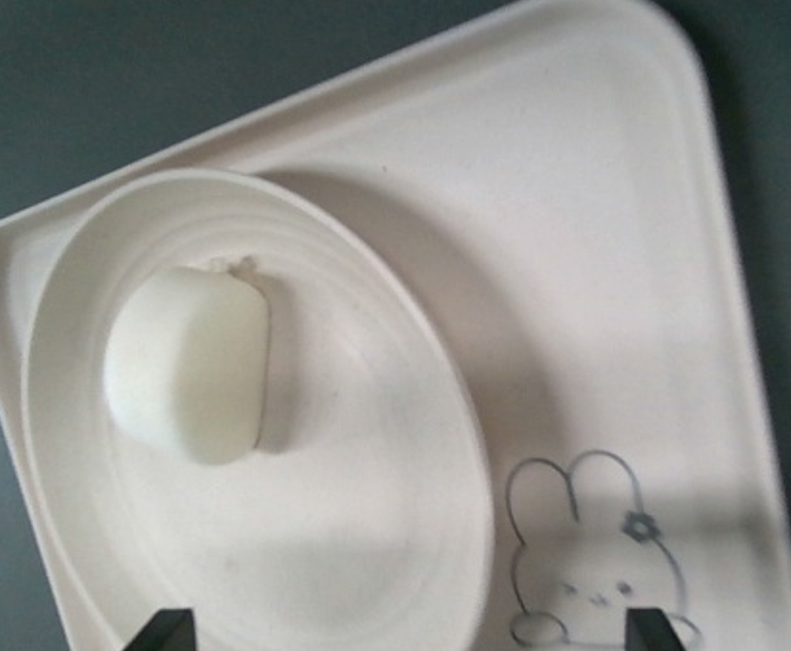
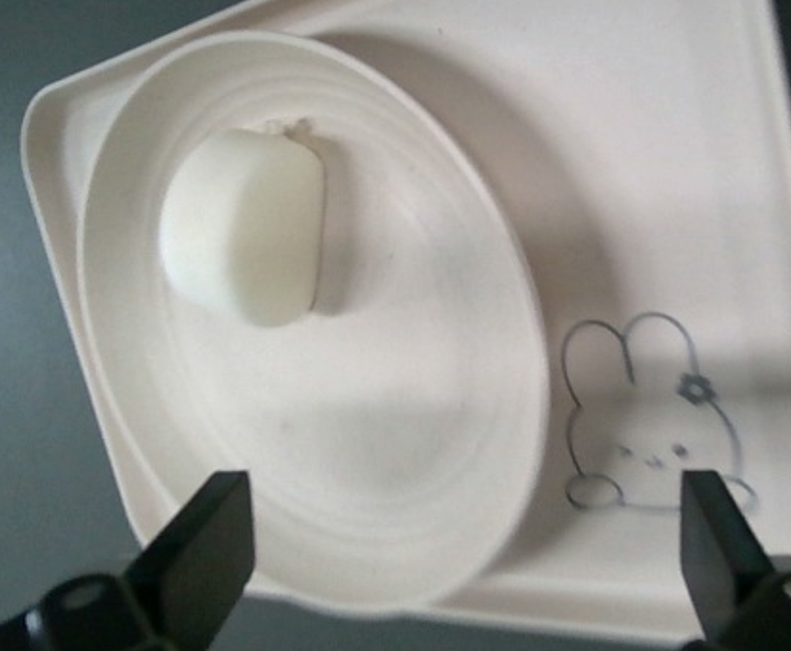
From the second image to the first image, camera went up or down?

up

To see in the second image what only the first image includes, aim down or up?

up

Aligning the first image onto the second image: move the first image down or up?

up

